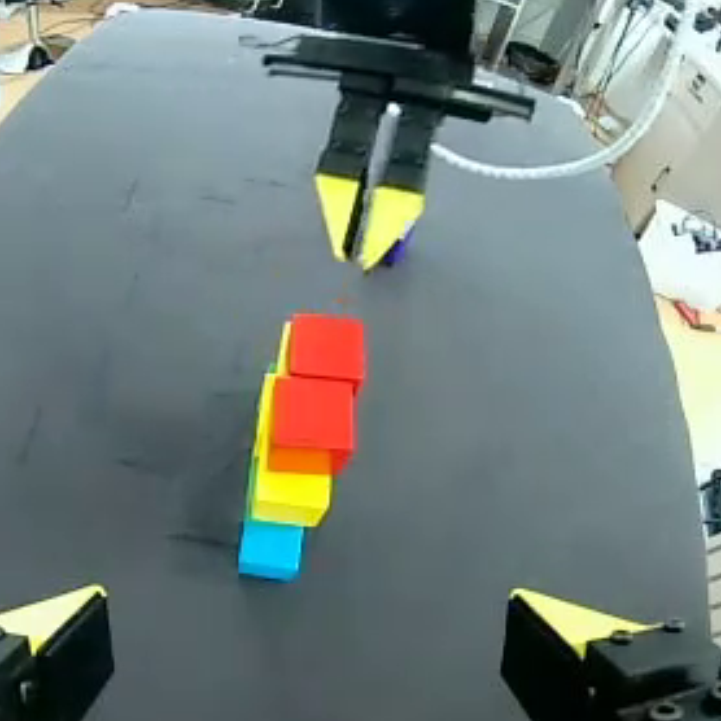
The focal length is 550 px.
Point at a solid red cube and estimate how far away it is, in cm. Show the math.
Location: (328, 346)
Opposite edges: (290, 339), (363, 356)
Apparent span = √((363 - 290)² + (356 - 339)²) = 75 px
Actual span ≈ 3.2 cm
Depth = focal length × actual span / apparent span = 550 × 3.2 / 75 = 23.5 cm
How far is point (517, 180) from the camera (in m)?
0.52
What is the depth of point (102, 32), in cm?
56.2
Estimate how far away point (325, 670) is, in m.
0.27
